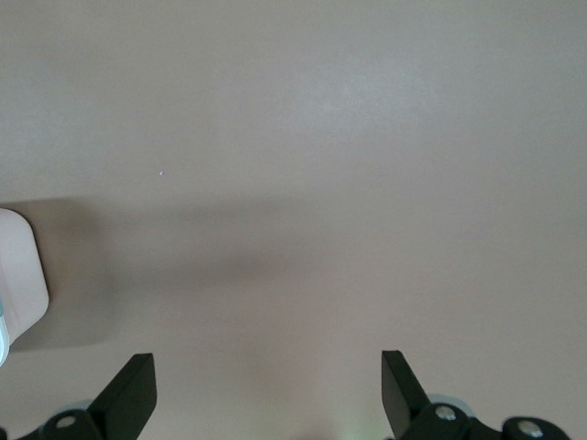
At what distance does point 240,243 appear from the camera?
619 millimetres

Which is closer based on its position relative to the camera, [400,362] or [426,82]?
[400,362]

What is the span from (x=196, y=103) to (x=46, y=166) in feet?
0.862

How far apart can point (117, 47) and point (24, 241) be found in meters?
0.327

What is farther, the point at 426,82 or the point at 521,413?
the point at 521,413

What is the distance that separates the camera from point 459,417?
3.94 inches

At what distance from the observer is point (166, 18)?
0.552m

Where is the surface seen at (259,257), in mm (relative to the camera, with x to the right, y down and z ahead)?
(-55, 60, 623)

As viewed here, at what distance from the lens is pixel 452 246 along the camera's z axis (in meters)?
0.613

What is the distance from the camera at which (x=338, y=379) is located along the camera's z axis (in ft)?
2.187

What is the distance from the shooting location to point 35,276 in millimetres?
600

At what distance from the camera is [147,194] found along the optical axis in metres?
0.606

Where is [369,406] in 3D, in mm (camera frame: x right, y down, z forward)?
(135, 332, 677)

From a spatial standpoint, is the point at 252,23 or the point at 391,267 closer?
the point at 252,23

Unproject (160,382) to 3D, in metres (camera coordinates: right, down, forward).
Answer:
(-0.236, 0.287, 0.675)

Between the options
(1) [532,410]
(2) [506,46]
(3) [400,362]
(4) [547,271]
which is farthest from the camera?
(1) [532,410]

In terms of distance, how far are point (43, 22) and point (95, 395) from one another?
24.37 inches

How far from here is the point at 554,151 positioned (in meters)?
0.578

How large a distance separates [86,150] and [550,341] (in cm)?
82.2

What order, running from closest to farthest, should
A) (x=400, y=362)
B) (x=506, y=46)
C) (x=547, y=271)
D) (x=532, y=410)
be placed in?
(x=400, y=362) < (x=506, y=46) < (x=547, y=271) < (x=532, y=410)

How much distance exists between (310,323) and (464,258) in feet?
0.895

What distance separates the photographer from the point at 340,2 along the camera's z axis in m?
0.542

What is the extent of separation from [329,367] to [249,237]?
0.875ft
